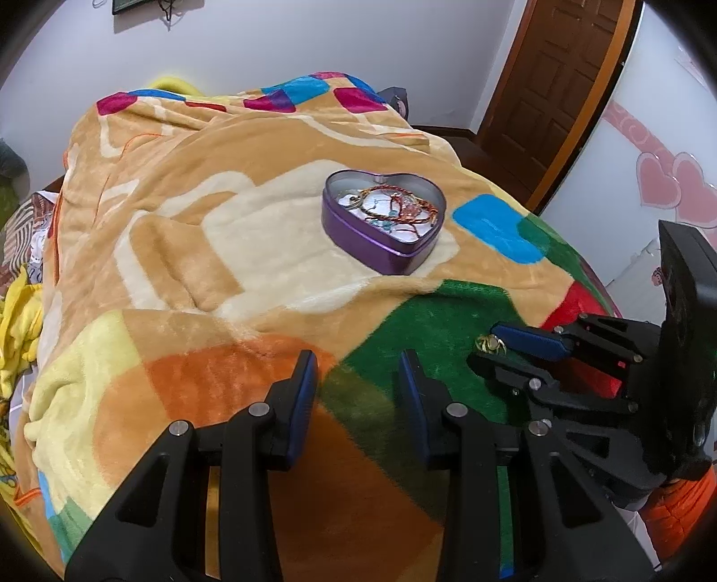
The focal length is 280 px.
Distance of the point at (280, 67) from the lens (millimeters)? roughly 950 millimeters
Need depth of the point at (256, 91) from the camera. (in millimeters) roughly 547 millimeters
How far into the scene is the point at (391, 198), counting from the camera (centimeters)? roughly 21.8 centimeters
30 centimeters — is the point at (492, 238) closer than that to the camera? yes
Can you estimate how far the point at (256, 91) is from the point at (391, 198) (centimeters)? roughly 62.5 centimeters
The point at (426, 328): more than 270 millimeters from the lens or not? no
